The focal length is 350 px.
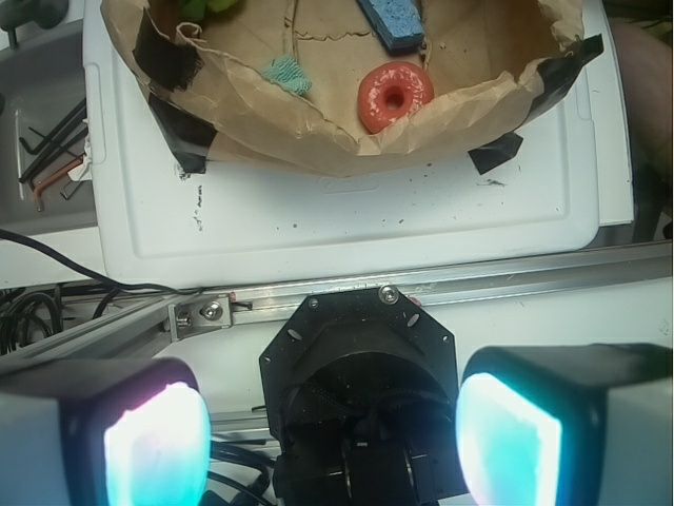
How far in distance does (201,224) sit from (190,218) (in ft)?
0.036

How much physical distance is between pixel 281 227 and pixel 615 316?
0.962 feet

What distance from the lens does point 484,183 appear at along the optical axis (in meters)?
0.284

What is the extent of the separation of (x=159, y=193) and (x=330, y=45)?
19.2cm

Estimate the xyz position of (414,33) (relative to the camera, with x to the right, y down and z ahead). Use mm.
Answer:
(77, -184, 274)

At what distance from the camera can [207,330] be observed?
27.7 centimetres

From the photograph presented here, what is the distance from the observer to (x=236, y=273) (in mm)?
283

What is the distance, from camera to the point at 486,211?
0.928 ft

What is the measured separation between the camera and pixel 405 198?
28.5cm

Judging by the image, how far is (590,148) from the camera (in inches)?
11.20

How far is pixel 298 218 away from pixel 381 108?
0.110m

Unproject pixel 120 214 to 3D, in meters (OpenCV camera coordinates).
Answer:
(-0.169, -0.037, 0.288)

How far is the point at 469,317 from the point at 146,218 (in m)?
0.279

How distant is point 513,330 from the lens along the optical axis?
0.278m

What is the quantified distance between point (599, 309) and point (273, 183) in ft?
0.966

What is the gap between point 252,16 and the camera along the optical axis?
28.4cm

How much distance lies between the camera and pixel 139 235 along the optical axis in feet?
0.941

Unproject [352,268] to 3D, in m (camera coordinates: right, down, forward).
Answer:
(0.026, 0.008, 0.282)
